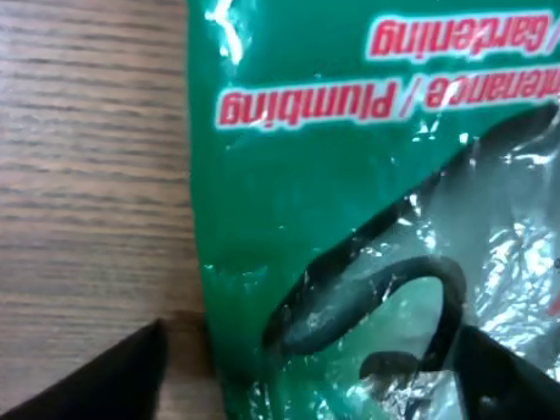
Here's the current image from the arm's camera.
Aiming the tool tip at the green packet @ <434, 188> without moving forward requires 3.0 cm to the right and 3.4 cm up.
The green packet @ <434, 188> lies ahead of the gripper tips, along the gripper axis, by 1.6 cm.
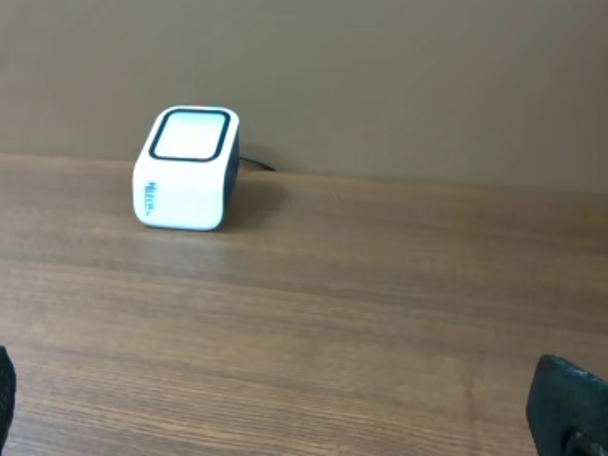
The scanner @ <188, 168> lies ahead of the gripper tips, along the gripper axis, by 39.0 cm.
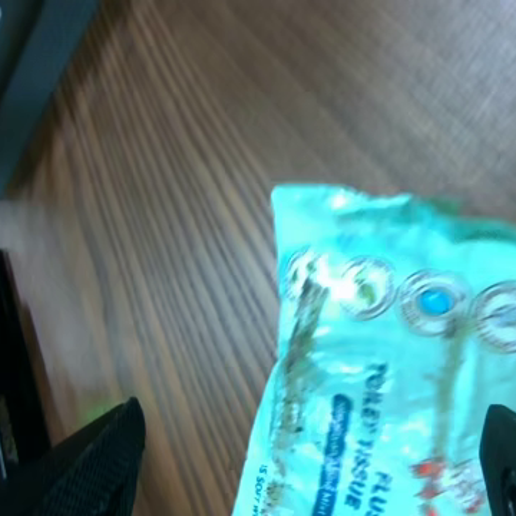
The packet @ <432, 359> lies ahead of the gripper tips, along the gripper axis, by 1.1 cm.
